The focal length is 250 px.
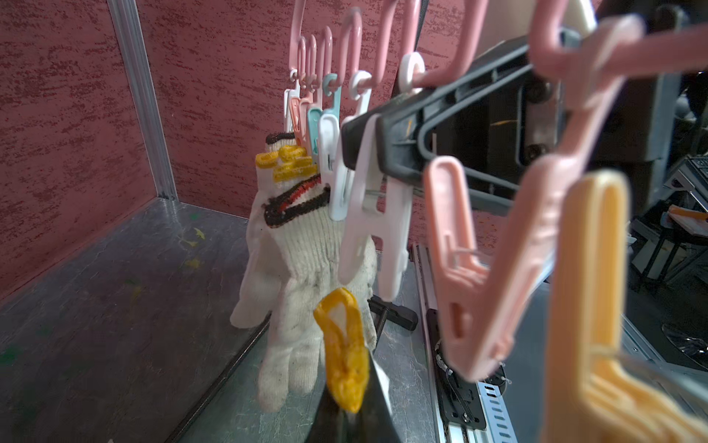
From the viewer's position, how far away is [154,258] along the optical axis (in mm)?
519

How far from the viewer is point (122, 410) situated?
32.7cm

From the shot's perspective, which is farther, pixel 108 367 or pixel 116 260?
pixel 116 260

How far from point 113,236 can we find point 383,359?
61.7cm

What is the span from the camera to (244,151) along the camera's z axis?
2.107ft

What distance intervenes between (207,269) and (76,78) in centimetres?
39.9

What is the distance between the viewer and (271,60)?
528 mm

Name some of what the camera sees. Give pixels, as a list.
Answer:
- white clothespin (368, 215)
- orange clothespin (590, 306)

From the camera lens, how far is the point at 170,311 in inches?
17.42

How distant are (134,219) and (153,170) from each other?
0.485ft

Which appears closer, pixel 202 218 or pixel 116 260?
pixel 116 260

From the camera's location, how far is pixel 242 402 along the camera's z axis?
36.0 centimetres

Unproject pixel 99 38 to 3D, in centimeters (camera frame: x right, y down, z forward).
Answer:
(-48.6, -32.8, 47.8)

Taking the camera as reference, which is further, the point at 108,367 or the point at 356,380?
the point at 108,367

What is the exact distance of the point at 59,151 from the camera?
448 millimetres

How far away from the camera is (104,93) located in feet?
1.666

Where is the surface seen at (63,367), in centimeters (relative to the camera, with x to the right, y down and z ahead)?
(-40.6, 19.5, 34.9)

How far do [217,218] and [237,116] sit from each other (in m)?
0.248
